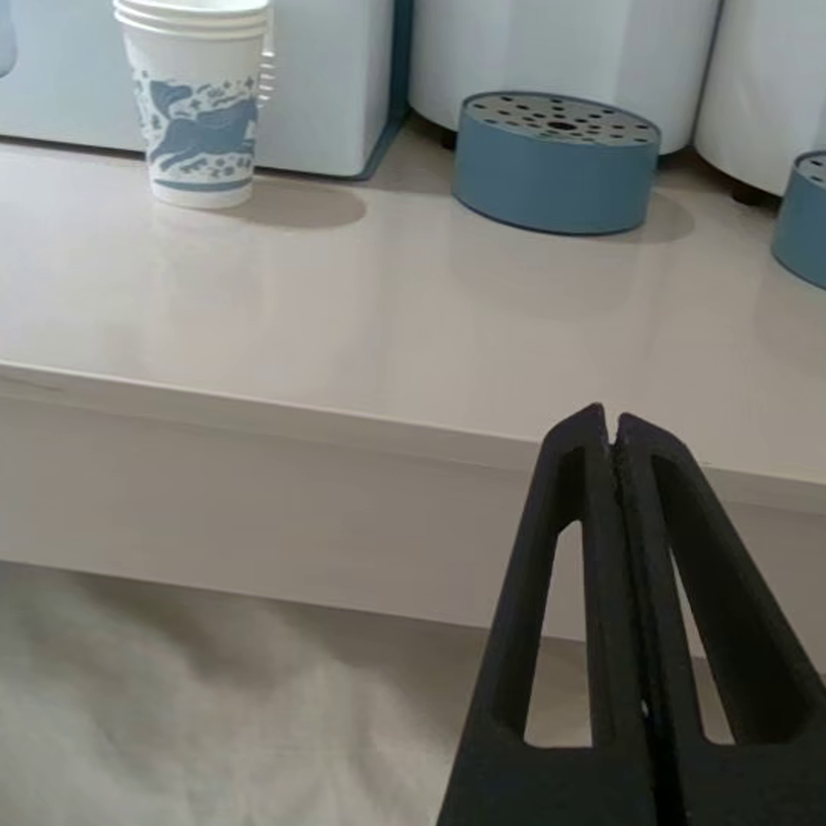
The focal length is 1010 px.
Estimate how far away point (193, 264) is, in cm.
47.4
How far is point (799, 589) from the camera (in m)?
0.41
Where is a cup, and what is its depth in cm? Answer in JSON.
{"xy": [193, 20], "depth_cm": 47.3}
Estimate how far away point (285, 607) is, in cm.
67.6
